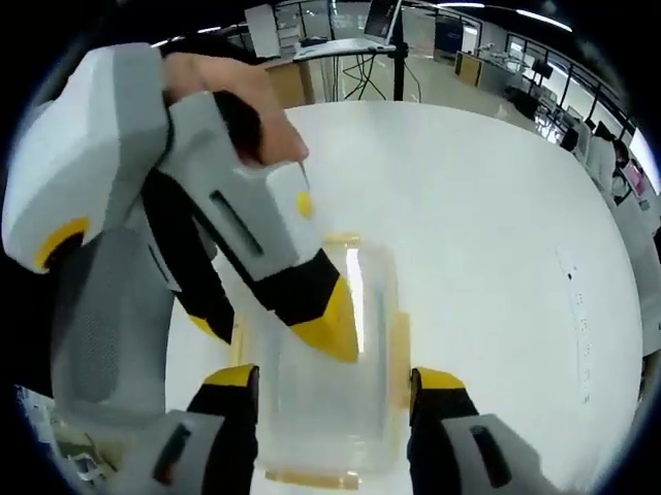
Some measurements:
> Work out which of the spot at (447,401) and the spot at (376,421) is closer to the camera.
The spot at (447,401) sits closer.
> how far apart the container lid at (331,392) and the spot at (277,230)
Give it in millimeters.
Somewhere around 171 millimeters.
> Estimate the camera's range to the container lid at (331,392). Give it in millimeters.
The container lid at (331,392) sits about 176 millimeters away.
